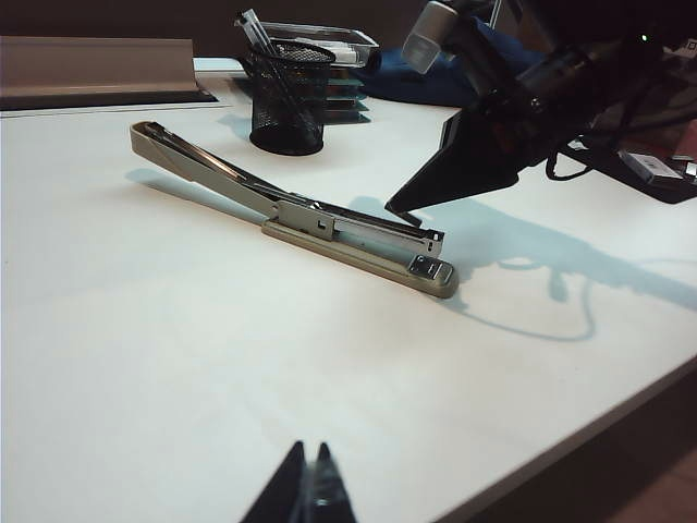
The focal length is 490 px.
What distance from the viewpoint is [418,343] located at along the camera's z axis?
1.041 feet

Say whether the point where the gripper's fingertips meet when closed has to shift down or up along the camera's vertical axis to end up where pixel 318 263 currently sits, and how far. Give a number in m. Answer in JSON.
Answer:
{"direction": "up", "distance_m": 0.038}

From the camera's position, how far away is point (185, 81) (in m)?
0.674

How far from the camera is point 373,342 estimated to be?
312 mm

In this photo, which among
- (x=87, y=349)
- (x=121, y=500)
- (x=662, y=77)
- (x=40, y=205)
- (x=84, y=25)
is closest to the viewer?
(x=121, y=500)

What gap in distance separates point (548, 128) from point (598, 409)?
0.176 m

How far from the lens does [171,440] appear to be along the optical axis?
237 millimetres

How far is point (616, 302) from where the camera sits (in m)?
0.389

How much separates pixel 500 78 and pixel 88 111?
46.1cm

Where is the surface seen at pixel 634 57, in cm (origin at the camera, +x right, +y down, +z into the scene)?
(17.6, -13.1, 31.6)

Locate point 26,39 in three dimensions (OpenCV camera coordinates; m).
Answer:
(-0.379, -0.255, 0.565)

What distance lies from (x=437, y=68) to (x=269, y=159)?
35.6 centimetres

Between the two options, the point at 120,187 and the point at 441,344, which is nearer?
the point at 441,344

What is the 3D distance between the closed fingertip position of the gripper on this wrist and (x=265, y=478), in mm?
150

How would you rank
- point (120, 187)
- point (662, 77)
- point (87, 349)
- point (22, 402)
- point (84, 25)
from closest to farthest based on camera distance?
point (22, 402)
point (87, 349)
point (662, 77)
point (120, 187)
point (84, 25)

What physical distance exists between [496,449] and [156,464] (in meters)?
0.167

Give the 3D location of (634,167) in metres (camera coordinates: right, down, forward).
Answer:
(0.348, -0.120, 0.626)

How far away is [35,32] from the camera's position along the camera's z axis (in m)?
0.600

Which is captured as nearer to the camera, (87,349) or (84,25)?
(87,349)

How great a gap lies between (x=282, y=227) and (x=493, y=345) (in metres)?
0.186

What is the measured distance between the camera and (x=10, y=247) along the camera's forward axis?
34.0 cm

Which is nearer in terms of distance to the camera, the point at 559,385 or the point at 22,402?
the point at 22,402

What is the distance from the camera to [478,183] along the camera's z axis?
13.31 inches

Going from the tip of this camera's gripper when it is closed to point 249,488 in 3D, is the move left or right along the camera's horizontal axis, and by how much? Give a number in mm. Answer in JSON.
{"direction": "left", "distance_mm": 39}

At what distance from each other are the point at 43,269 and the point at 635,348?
15.87 inches

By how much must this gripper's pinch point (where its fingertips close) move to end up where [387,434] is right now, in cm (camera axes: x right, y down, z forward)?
(2.4, 5.1, 16.2)

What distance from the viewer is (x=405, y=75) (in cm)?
74.5
